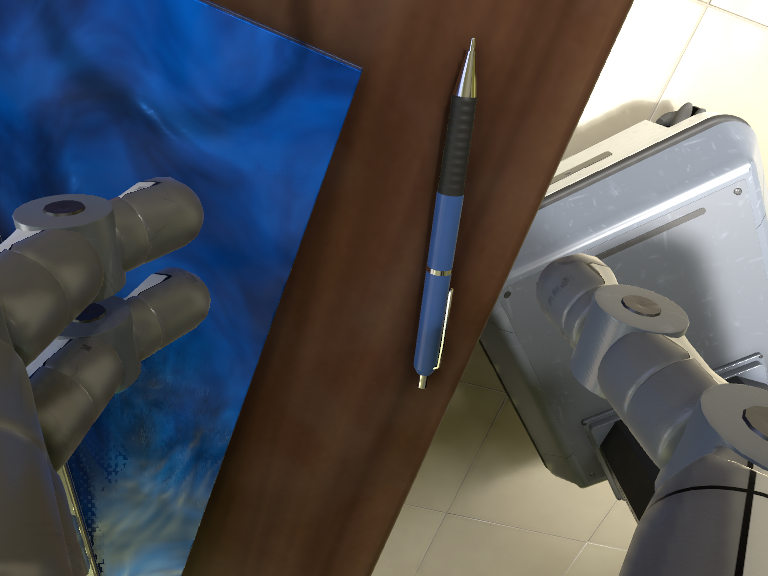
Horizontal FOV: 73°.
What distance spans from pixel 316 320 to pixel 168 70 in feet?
0.357

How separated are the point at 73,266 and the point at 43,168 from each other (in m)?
0.117

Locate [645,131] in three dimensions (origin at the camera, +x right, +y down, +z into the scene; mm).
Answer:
(409, -245, 820)

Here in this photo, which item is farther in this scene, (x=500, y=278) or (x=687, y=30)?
(x=687, y=30)

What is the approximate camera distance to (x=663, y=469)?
0.089 m

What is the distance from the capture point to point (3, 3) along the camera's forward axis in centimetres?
15.6

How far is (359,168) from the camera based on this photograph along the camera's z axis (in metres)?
0.195

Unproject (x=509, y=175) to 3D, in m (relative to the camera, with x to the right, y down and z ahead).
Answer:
(0.047, -0.042, 0.197)

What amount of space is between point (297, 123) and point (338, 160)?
0.083 ft

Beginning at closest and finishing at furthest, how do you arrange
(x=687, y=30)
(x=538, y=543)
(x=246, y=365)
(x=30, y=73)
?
(x=30, y=73) → (x=246, y=365) → (x=687, y=30) → (x=538, y=543)

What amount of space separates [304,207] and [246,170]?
2.3cm

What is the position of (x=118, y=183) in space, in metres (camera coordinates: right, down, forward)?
(-0.092, -0.036, 0.180)

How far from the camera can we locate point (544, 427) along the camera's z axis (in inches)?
36.19

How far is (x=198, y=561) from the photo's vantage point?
0.294 meters

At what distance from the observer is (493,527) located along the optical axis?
138.1cm

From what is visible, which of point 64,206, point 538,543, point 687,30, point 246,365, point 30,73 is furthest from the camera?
point 538,543

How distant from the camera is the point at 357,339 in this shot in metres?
0.229

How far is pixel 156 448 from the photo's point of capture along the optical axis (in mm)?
235

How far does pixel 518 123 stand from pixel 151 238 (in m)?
0.135

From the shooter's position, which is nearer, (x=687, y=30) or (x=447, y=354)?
(x=447, y=354)

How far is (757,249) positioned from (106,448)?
0.840 m

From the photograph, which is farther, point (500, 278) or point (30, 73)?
point (500, 278)

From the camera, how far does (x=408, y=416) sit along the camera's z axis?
248mm
